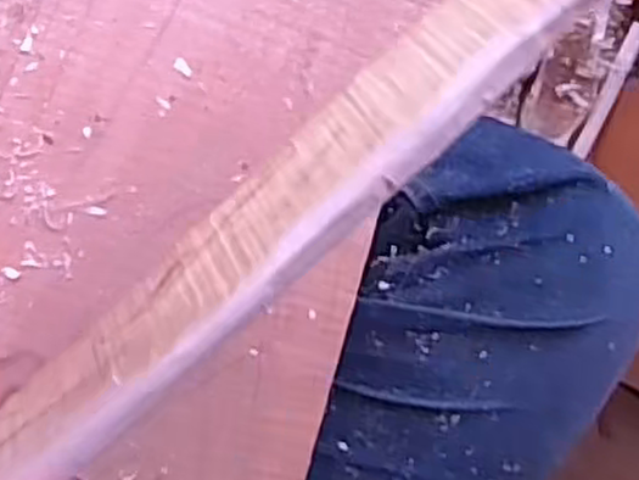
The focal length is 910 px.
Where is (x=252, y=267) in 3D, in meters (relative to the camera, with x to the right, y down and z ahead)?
(-0.017, 0.007, 0.231)

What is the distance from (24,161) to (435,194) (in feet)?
0.600

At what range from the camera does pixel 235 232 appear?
239mm

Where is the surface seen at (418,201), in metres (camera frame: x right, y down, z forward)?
(0.043, -0.018, 0.421)

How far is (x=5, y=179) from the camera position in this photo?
0.369m

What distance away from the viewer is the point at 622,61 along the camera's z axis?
0.615 m

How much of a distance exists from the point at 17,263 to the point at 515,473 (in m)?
0.255

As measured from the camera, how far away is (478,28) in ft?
0.733

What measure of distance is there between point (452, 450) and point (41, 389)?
0.245m

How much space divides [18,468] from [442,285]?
9.30 inches

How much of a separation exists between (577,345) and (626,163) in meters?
0.188

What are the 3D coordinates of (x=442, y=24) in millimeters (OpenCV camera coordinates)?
(30, -54, 231)

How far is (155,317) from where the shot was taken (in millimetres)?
243

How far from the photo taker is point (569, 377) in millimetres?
449

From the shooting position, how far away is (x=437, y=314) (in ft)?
1.427

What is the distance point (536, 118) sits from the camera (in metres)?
0.621

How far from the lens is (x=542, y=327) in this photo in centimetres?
44.0

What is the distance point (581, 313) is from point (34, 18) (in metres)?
0.279
